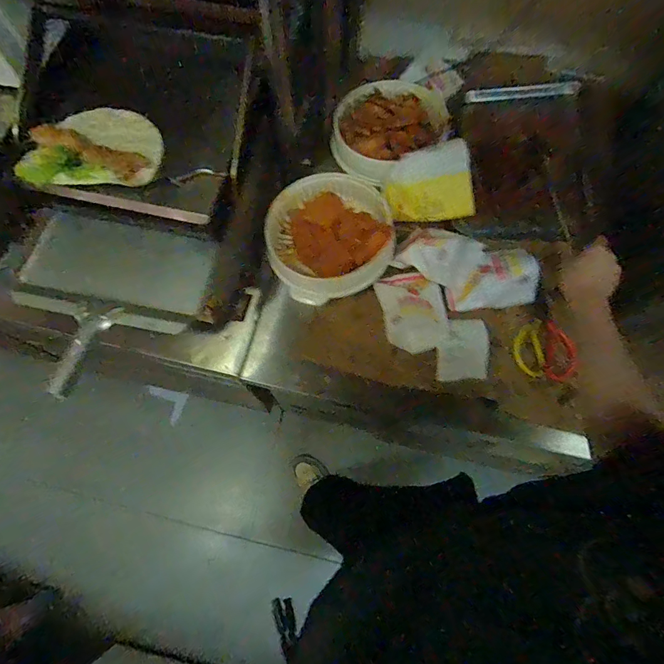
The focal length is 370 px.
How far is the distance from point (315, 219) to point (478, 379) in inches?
15.36

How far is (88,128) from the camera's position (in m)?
0.600

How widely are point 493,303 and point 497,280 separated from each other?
38 millimetres

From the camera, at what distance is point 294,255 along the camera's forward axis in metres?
0.662

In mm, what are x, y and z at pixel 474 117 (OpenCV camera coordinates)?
(311, -468, 815)

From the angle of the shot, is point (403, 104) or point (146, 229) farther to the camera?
point (403, 104)

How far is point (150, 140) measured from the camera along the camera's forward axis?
0.589m

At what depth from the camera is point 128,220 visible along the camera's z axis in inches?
24.97

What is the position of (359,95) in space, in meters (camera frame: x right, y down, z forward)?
(0.053, -0.460, 0.726)

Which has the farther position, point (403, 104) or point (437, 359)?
point (403, 104)

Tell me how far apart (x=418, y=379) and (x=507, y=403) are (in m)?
0.142

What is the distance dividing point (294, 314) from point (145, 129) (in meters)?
0.383

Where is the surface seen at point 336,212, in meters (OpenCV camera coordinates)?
(0.008, -0.210, 0.658)

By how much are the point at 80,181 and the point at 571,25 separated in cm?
79.6

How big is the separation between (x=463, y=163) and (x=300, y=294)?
13.54 inches

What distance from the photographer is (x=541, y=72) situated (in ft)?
2.366

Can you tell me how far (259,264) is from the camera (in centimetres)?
67.4

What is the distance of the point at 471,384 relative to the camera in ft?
1.955

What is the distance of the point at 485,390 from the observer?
0.594 m

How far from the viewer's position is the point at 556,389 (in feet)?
1.972
